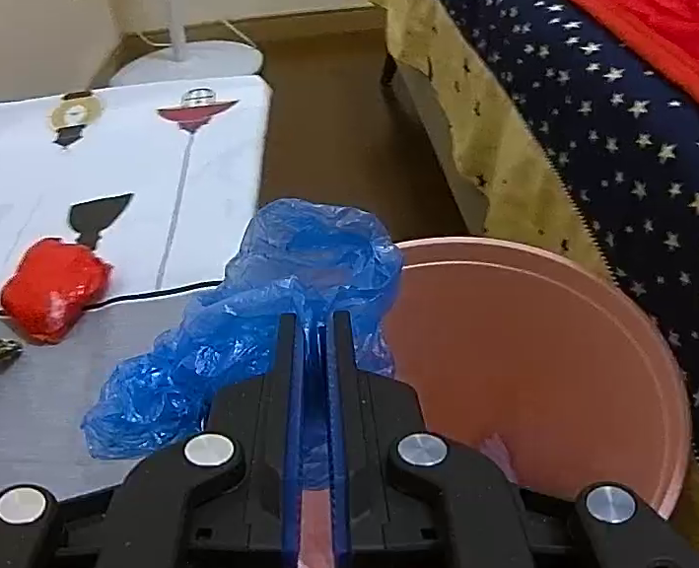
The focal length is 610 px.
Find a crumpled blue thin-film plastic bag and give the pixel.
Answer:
[254,329]

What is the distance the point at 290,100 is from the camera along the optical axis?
1.341m

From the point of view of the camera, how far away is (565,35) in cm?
38.8

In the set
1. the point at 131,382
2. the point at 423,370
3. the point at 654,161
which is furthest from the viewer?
the point at 423,370

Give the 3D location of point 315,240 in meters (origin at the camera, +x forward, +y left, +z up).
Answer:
(0.146, 0.008, 0.011)

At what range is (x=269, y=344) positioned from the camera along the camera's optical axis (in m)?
0.124

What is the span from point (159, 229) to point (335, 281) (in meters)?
0.312

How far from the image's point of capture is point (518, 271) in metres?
0.386

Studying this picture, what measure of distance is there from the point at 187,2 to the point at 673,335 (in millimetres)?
1527

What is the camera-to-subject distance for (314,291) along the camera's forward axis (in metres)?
0.135

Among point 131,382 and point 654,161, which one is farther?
point 654,161

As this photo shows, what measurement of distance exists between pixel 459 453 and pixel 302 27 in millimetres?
1650

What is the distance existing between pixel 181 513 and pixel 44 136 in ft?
1.891

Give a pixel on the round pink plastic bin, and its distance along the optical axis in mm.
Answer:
(629, 329), 336 mm

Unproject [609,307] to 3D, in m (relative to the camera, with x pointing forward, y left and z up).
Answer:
(0.347, -0.159, -0.018)

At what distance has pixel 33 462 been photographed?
0.910 feet

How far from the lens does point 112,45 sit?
4.749ft

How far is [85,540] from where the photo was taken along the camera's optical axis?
6.9cm

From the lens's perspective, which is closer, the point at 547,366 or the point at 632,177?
the point at 632,177
